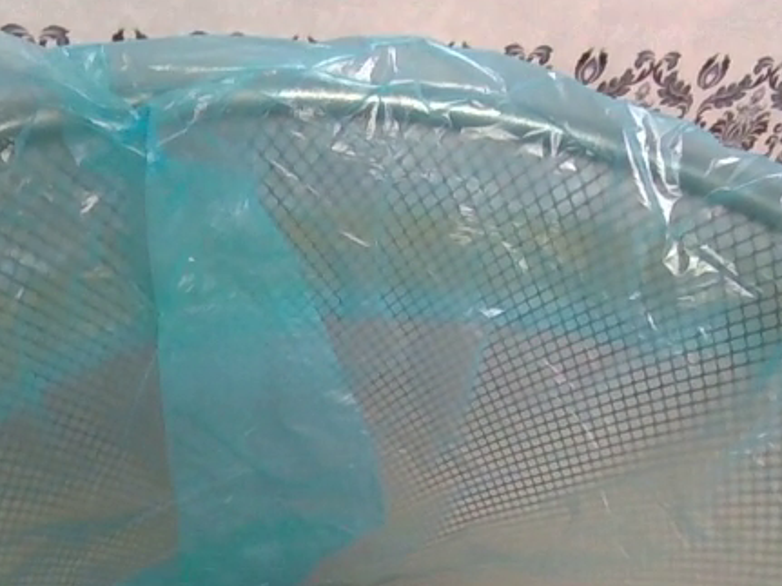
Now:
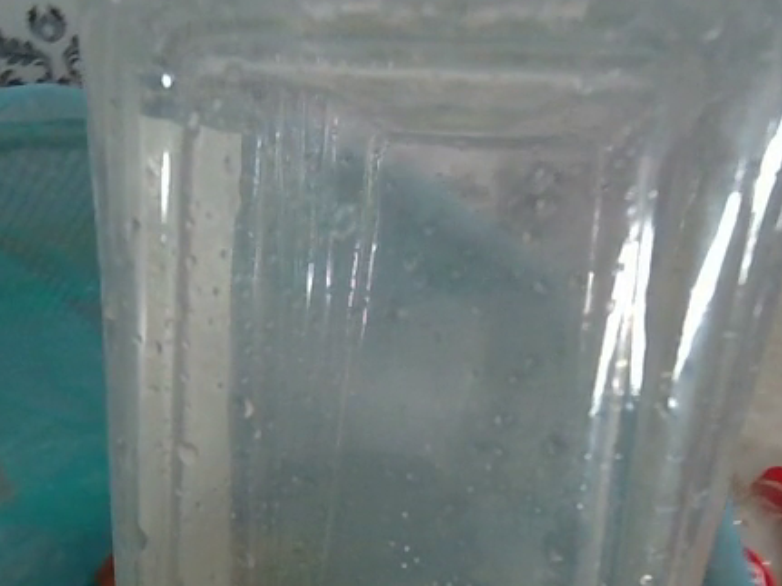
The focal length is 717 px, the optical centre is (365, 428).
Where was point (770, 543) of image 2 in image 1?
out of view
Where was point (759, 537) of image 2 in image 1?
out of view
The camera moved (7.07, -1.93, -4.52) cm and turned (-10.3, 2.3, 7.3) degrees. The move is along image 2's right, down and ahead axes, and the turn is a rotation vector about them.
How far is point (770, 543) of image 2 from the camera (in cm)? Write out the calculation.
In image 1: out of view, so can't triangulate
Depth ~ 46.2 cm
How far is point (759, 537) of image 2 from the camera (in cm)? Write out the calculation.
In image 1: out of view, so can't triangulate
Depth ~ 46.3 cm
